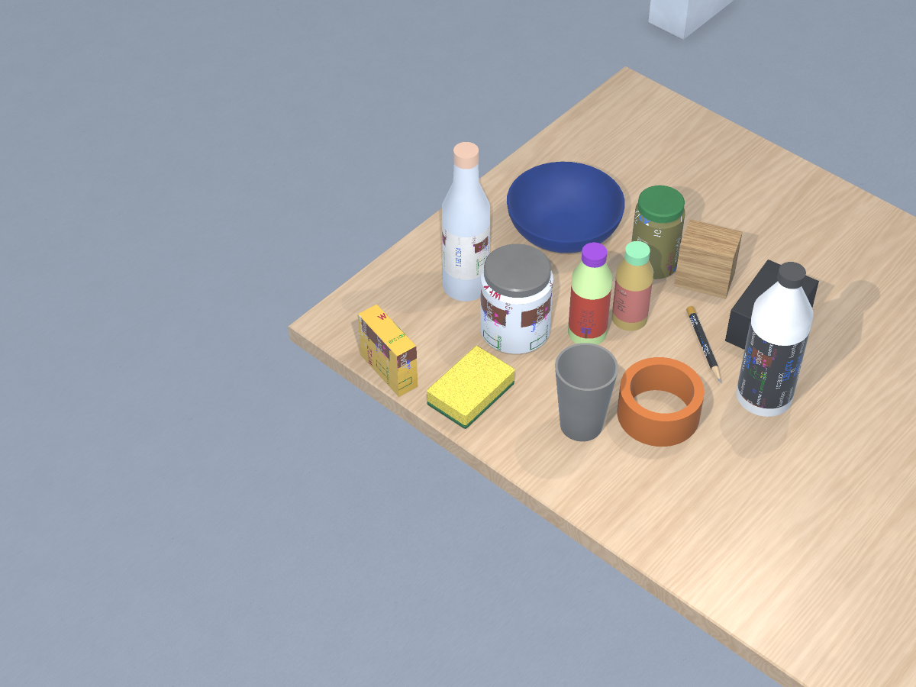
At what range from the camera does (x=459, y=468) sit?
2785mm

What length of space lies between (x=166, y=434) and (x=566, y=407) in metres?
1.238

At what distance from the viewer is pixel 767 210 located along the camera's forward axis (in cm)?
210.5

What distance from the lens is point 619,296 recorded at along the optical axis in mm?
1923

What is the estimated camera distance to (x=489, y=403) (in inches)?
73.67

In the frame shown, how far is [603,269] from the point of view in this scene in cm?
185.7

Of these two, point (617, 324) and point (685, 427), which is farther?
point (617, 324)

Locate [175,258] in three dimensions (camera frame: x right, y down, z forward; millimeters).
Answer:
(-574, -173, 3142)

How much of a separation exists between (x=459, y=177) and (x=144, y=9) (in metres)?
2.085

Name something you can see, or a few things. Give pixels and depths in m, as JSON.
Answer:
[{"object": "jar", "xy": [516, 298], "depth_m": 1.856}]

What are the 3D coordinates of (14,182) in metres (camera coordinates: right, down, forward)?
(-0.948, -0.343, 3.295)

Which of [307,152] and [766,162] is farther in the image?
[307,152]

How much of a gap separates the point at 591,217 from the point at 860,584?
638mm

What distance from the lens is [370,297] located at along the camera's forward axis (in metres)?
1.998

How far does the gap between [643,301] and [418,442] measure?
98.1 centimetres

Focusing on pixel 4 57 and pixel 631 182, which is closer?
pixel 631 182

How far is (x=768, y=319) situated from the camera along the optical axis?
5.757ft

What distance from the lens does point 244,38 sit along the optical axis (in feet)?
11.901
